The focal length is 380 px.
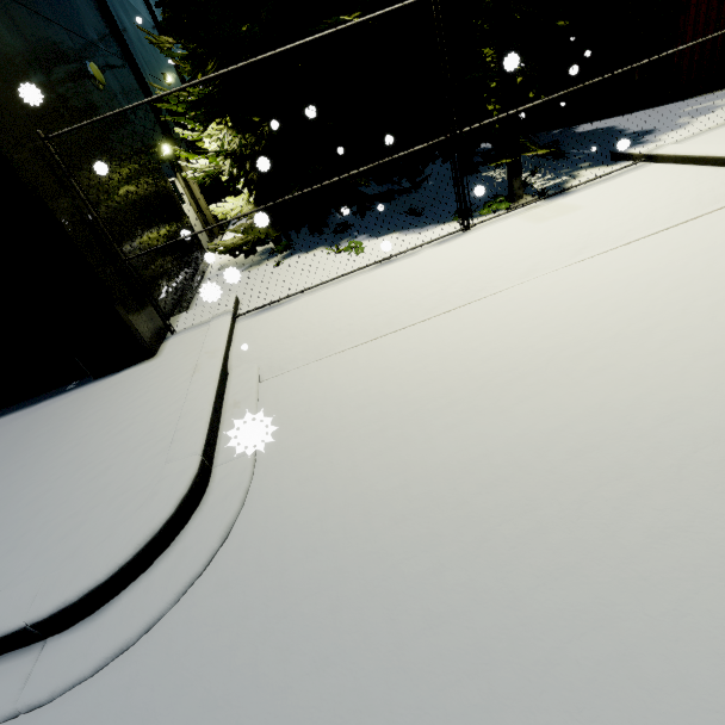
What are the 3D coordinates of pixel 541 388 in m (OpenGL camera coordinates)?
(1.48, -0.21, -3.18)

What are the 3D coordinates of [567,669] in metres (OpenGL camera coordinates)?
(0.92, -1.39, -1.73)

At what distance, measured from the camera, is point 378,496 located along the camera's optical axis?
2.77m

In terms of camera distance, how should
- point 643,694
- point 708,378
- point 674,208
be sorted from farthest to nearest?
point 674,208
point 708,378
point 643,694

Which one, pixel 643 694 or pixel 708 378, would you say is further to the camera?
pixel 708 378

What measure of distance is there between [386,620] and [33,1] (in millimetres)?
10471

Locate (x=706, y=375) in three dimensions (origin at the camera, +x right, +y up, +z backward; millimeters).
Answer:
(2479, -91, -2806)

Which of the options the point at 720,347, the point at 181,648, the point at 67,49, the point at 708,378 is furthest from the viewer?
the point at 67,49

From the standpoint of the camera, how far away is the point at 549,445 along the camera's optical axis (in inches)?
107

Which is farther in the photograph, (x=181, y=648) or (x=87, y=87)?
(x=87, y=87)

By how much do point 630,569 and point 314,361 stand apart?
3.52m

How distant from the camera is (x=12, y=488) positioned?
3.81 metres

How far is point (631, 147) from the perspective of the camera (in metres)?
6.35

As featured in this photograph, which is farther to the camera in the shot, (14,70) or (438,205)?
(438,205)

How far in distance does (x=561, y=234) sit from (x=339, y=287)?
321 cm

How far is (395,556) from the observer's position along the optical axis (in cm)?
238

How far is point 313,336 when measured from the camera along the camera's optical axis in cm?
500

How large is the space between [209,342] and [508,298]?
3.97m

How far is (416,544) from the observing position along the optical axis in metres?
2.40

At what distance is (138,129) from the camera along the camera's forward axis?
937 centimetres

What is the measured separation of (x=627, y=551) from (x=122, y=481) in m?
3.81

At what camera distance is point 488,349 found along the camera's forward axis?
3.79 metres

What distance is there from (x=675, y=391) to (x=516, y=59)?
13.9ft
